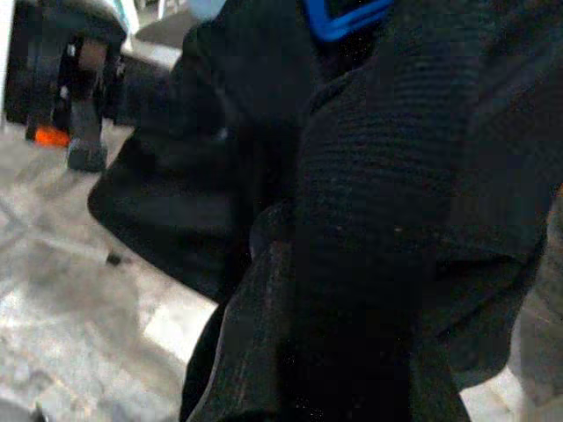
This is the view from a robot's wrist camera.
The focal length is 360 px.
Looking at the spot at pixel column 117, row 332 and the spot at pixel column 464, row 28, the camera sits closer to the spot at pixel column 464, row 28.
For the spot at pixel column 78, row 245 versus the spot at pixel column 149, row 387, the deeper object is the spot at pixel column 78, row 245.
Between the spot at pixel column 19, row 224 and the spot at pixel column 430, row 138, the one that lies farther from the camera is the spot at pixel column 19, row 224.
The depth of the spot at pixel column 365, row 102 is 2.3 in.
